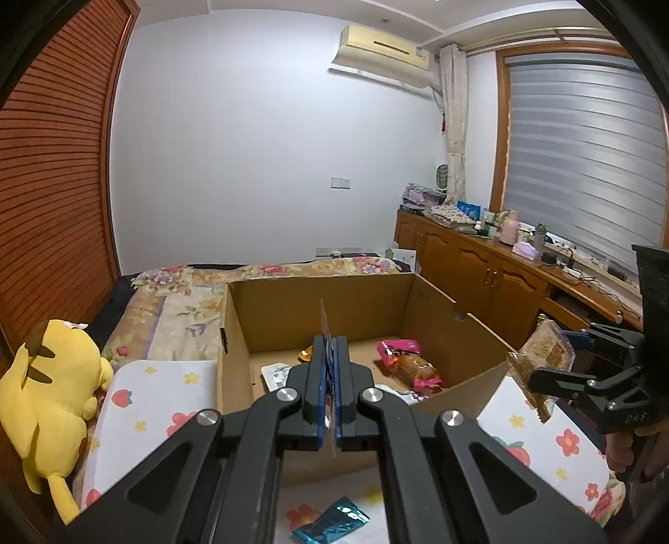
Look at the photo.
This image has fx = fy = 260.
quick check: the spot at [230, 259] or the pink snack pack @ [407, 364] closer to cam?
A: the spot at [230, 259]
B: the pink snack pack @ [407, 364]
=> B: the pink snack pack @ [407, 364]
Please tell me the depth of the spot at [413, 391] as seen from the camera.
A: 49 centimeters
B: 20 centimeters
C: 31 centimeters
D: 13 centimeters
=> C: 31 centimeters
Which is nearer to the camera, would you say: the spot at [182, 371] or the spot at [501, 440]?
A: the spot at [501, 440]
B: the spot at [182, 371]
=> A: the spot at [501, 440]
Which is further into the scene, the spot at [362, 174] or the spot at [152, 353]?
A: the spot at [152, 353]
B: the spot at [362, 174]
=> B: the spot at [362, 174]
